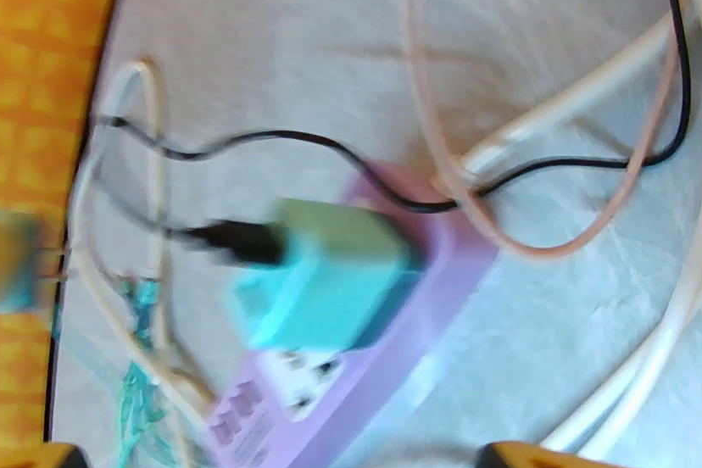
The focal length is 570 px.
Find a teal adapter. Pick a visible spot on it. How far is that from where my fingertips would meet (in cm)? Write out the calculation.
Where the fingertips would meet: pixel (281, 460), depth ≈ 9.0 cm
Teal adapter: pixel (347, 274), depth ≈ 15.0 cm
Ahead = object depth − fingertip depth = 15.0 − 9.0 = 6.0 cm
Right of the fingertips ≈ 1.9 cm
Down from the fingertips ≈ -2.3 cm
Straight-line distance = √(ahead² + right² + down²) = √(6.0² + 1.9² + (-2.3)²) = 6.7 cm
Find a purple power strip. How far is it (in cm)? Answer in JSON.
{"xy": [271, 442], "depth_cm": 21.1}
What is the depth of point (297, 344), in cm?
15.9
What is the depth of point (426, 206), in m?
0.171
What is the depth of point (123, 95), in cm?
45.2
